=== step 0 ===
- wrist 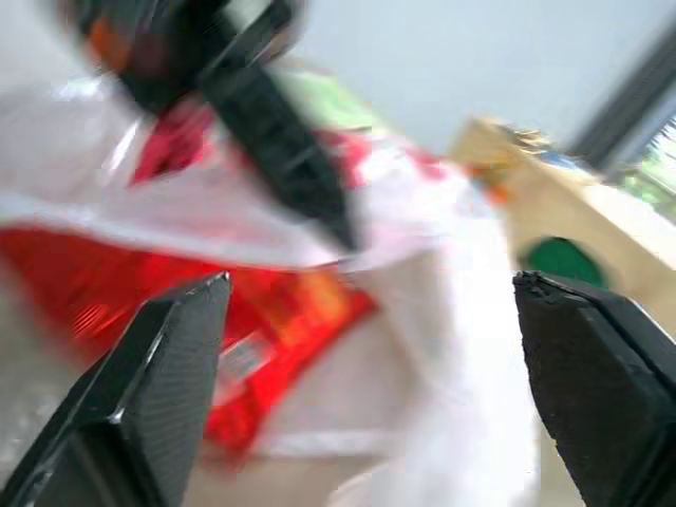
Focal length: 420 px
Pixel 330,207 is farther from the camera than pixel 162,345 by 7.8 cm.
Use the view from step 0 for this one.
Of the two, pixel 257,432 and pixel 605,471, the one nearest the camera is pixel 605,471.
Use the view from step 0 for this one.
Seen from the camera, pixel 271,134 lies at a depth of 13.7 cm.
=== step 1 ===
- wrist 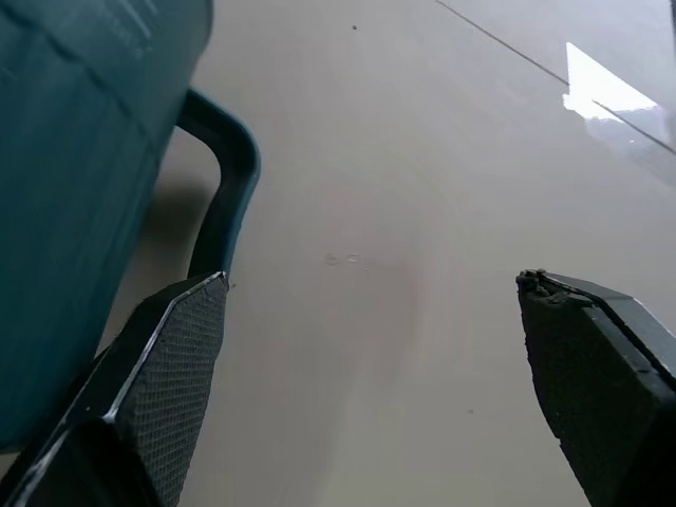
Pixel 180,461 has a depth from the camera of 7.0 cm.
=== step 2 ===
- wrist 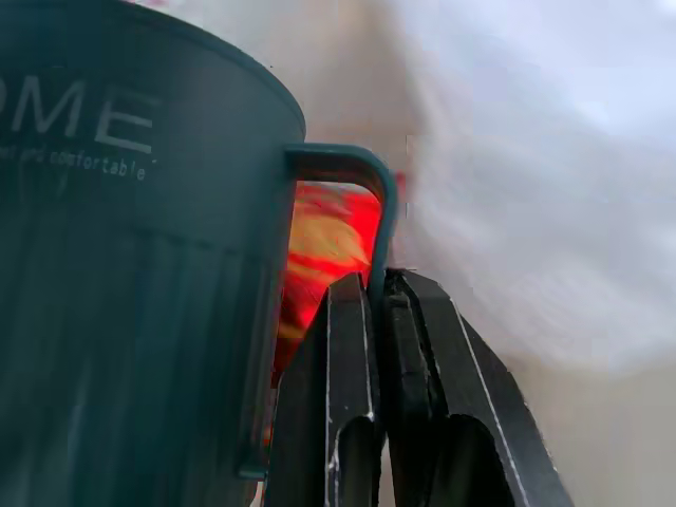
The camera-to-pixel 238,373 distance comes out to 8.8 cm.
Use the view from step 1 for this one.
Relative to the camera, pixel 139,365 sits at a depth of 6.1 cm.
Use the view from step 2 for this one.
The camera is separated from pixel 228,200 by 8.8 cm.
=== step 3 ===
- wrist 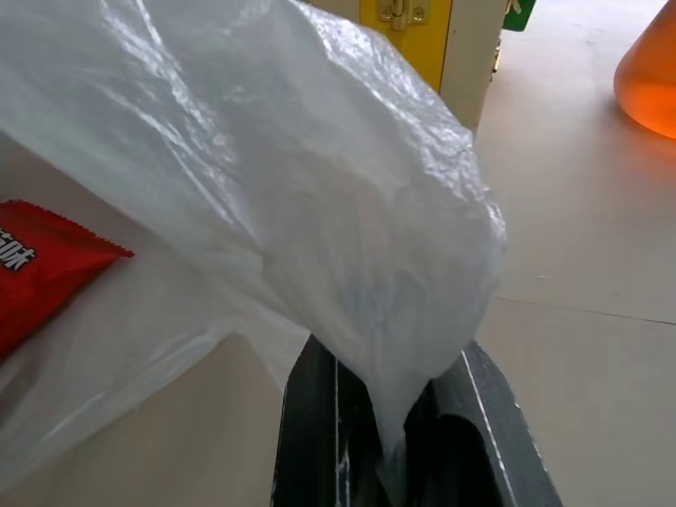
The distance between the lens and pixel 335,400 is 6.0 cm.
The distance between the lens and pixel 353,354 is 6.4 cm.
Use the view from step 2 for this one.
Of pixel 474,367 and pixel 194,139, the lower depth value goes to pixel 474,367.
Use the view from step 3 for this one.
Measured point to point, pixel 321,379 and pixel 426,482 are 2.2 cm apart.
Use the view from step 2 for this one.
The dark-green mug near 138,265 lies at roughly 7.7 cm from the camera.
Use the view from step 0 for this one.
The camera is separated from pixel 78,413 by 5.8 cm.
